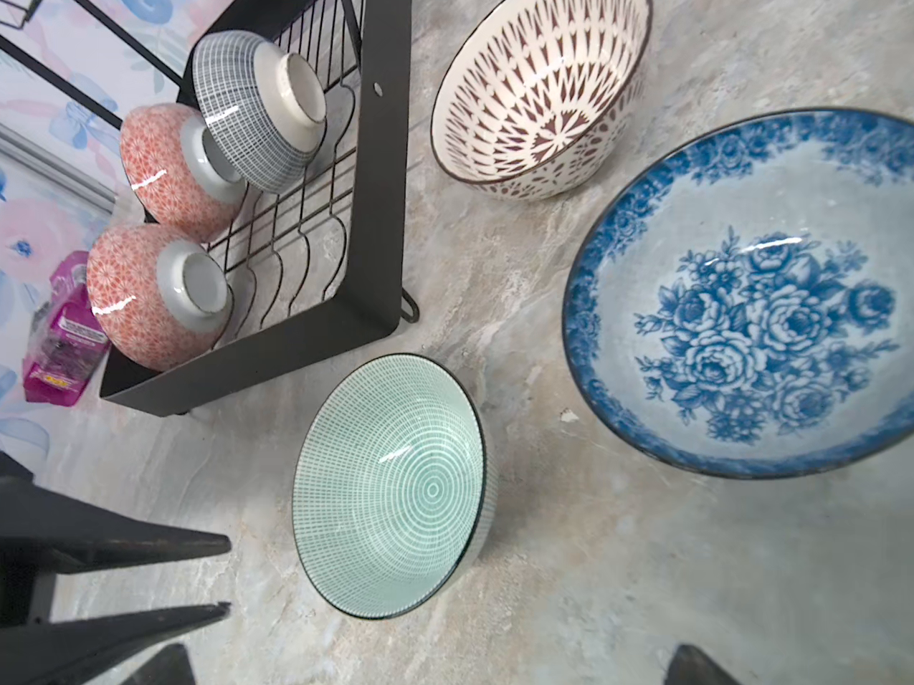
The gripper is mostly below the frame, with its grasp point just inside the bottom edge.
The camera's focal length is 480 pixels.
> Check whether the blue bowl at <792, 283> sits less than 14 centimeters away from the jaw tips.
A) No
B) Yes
A)
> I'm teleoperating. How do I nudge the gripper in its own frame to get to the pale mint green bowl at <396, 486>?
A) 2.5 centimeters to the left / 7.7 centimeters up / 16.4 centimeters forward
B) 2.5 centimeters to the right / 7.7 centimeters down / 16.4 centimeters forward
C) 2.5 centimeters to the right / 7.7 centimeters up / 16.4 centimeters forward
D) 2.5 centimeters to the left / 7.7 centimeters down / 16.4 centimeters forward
D)
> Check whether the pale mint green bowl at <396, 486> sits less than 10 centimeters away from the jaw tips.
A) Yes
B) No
B)
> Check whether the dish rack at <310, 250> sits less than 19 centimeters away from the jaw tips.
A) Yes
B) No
B)
